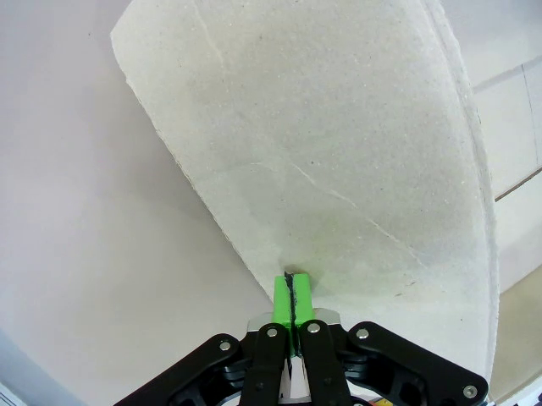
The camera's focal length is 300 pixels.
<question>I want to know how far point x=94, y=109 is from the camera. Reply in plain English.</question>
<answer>In camera coordinates, point x=94, y=109 has a depth of 16.0 cm.</answer>
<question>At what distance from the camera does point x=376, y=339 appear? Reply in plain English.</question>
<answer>Seen from the camera, point x=376, y=339 lies at a depth of 9.5 cm.</answer>
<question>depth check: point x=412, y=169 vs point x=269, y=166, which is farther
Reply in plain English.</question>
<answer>Comparing how far point x=412, y=169 and point x=269, y=166 are from the camera, the farther is point x=269, y=166.</answer>
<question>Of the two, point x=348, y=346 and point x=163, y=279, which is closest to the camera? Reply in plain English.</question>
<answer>Weighing point x=348, y=346 against point x=163, y=279 for camera distance, the nearer is point x=348, y=346.</answer>
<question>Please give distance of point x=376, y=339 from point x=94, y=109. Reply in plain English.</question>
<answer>A string stretched from point x=376, y=339 to point x=94, y=109 would measure 19.5 cm.</answer>
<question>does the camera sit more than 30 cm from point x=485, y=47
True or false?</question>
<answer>false</answer>
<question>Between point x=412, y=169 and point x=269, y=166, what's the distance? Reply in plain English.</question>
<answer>Between point x=412, y=169 and point x=269, y=166, the distance is 5.7 cm.</answer>
